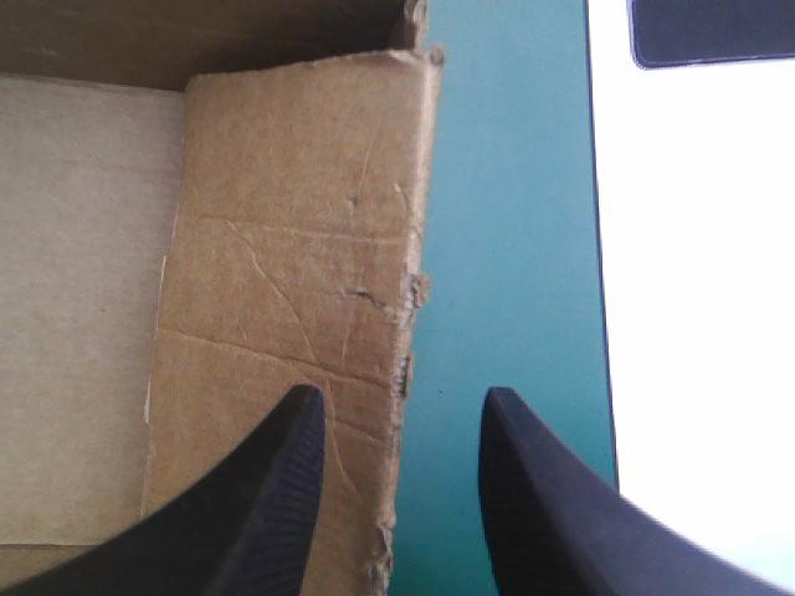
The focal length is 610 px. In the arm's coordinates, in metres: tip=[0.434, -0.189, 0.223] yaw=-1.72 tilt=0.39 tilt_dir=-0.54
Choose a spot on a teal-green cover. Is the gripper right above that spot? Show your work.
Teal-green cover: pixel (509, 186)
Spot straight below the gripper: (387, 406)
Gap right in the picture ≈ 0.063 m
Gap up in the picture ≈ 0.067 m
Picture right, in the arm's axes = (cos(yaw), sin(yaw)) = (cos(-1.72), sin(-1.72)) = (-0.149, -0.989)
Picture up, in the arm's axes = (-sin(yaw), cos(yaw)) = (0.989, -0.149)
Move = gap right × picture right + gap up × picture up = 0.063 × (-0.149, -0.989) + 0.067 × (0.989, -0.149) = (0.057, -0.072) m
Goal = tip + move = (0.434, -0.189) + (0.057, -0.072) = (0.491, -0.261) m
Length of the move = √(0.057² + (-0.072)²) = 0.092 m
Lined up (within 0.02 m)? 0.092 ≥ 0.02, so no
